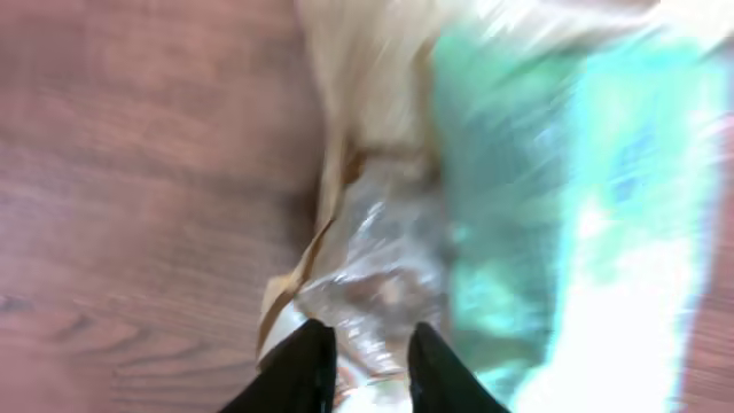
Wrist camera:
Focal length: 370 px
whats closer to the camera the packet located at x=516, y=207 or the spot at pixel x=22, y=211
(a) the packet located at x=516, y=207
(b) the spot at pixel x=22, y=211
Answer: a
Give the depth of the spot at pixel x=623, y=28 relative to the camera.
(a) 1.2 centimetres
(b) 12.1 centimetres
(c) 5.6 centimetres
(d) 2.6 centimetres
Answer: b
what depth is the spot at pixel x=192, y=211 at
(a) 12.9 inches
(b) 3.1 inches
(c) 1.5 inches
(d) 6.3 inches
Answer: d
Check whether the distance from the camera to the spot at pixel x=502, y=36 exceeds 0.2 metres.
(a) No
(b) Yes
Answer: a
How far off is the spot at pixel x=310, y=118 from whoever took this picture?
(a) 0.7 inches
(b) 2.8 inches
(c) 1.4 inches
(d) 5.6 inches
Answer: d
